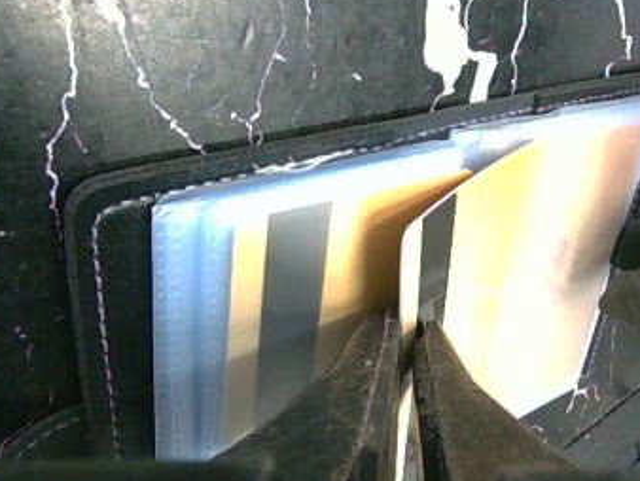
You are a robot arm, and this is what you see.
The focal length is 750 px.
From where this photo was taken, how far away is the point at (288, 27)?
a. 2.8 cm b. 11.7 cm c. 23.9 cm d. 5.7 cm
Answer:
b
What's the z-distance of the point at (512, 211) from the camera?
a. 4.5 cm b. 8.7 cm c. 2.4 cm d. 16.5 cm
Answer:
d
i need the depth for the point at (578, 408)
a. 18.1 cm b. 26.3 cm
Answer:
b
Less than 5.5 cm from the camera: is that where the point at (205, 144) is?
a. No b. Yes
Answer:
a
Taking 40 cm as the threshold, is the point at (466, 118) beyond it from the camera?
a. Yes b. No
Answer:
b
